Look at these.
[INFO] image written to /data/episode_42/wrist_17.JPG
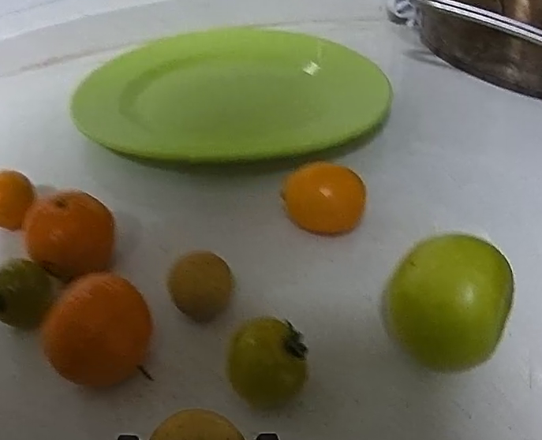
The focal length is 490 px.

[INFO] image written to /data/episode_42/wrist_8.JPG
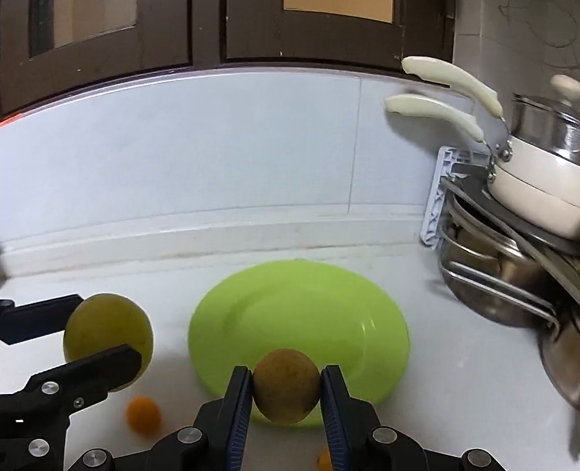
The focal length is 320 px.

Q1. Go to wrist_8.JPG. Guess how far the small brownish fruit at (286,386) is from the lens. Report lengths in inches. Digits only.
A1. 4.0

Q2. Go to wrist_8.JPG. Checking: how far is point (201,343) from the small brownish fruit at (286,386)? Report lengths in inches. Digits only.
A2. 8.2

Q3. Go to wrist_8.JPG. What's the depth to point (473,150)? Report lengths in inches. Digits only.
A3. 16.2

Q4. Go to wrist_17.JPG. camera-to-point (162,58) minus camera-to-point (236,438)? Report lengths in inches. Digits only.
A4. 11.0

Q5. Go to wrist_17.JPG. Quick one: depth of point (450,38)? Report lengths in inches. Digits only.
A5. 16.1

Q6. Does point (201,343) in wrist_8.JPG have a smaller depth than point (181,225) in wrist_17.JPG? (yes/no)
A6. no

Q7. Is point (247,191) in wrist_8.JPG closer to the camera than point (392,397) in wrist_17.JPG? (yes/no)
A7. no

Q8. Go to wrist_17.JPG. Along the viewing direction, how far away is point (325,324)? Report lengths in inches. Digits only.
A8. 7.5

